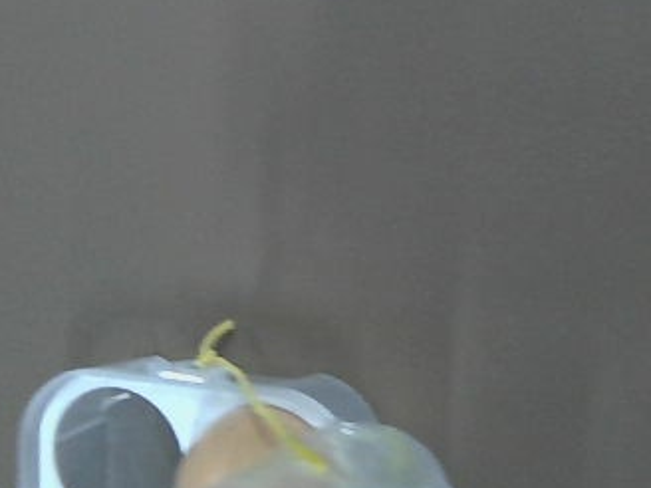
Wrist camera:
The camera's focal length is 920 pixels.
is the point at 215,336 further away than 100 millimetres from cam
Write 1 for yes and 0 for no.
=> 1
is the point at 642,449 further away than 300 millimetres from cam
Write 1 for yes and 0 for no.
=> 0
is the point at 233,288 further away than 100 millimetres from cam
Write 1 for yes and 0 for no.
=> 1
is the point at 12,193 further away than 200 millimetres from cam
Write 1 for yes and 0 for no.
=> 1
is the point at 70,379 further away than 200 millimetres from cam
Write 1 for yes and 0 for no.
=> 1
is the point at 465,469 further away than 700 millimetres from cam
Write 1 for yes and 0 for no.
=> 0
